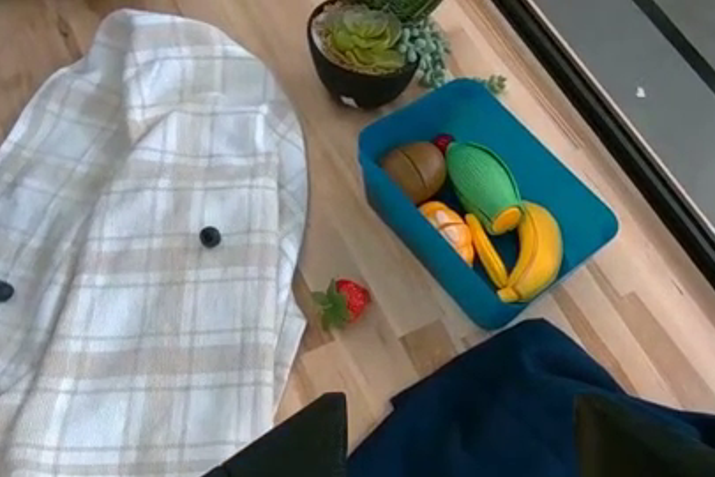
To drag the red strawberry at x=350, y=301 away from the tupperware at x=576, y=209, should I pull it leftward in the picture? yes
If the red strawberry at x=350, y=301 slid into the yellow banana at x=532, y=249, which way would the yellow banana at x=532, y=249 get knocked from the camera's view, right or left? right
If only the left half of the picture were kept, would the tupperware at x=576, y=209 be cropped out? yes
From the point of view of a person staring straight into this camera, is the yellow banana at x=532, y=249 toward their left or right? left
